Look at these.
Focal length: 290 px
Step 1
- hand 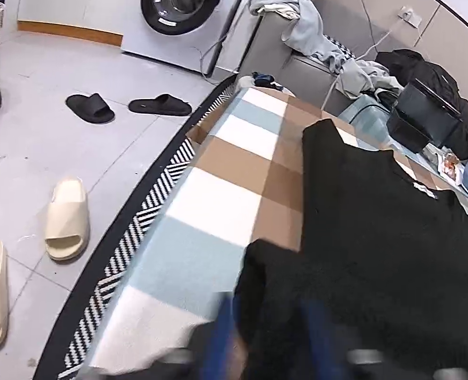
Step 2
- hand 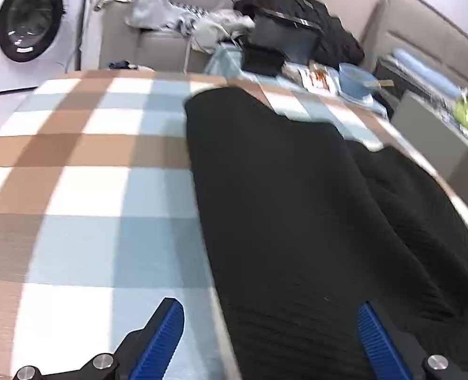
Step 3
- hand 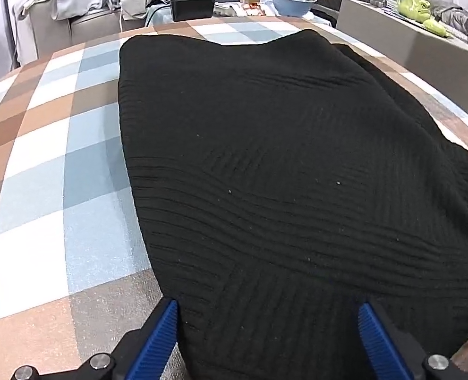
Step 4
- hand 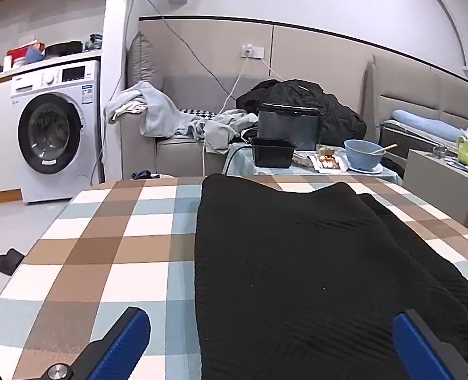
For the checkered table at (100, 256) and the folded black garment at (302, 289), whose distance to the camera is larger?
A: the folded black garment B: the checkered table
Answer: B
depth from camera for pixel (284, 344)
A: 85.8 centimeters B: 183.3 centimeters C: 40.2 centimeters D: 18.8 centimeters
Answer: D
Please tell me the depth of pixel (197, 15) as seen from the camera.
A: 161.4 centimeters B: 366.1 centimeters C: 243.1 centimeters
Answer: C
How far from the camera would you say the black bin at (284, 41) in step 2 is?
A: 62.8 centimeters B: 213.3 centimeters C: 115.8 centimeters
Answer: C
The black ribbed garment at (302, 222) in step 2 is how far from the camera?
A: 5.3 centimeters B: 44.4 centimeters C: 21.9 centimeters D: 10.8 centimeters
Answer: C
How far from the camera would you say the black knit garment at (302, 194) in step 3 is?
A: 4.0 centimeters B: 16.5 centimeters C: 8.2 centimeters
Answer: B
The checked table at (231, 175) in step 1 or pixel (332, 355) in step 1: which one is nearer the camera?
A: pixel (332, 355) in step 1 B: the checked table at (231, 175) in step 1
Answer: A
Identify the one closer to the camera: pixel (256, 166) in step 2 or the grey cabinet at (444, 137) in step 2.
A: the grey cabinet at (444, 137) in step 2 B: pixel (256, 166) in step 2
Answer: B
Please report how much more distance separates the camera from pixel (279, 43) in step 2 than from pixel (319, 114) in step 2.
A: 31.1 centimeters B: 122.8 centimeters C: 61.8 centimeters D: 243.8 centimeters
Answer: C
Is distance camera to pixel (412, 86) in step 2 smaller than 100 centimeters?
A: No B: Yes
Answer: A
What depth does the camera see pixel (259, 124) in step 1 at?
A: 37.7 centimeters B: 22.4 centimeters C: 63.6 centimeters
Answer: A
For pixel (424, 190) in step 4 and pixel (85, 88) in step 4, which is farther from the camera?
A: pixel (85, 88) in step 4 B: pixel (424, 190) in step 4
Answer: A
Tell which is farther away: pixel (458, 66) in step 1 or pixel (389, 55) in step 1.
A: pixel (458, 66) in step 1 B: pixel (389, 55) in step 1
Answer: A
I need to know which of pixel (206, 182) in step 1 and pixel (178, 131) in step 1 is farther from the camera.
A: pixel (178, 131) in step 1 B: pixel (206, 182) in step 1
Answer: A
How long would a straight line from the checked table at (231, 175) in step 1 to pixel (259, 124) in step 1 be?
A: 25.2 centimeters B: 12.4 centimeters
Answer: B
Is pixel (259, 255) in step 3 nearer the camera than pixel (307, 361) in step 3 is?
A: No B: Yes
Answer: A
